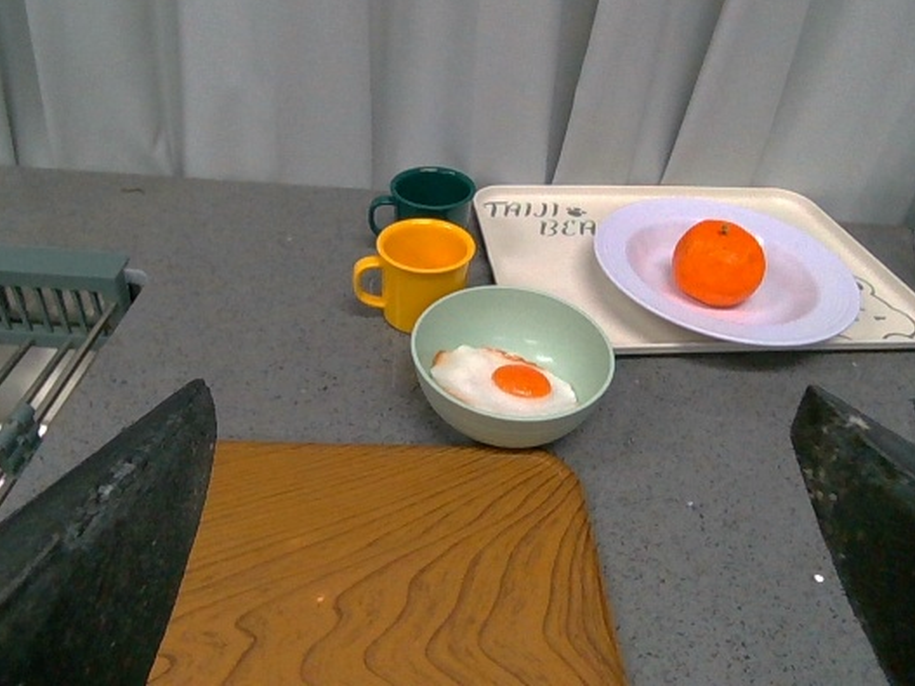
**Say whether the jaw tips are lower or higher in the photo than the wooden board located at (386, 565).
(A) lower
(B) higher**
(B)

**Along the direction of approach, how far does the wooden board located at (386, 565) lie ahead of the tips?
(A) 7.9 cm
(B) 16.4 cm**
(B)

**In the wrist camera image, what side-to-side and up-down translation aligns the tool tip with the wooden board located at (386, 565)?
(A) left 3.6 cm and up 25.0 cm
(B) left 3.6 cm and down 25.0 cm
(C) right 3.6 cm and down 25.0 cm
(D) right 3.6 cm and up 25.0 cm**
(B)

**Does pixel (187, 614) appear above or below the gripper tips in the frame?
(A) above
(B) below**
(B)

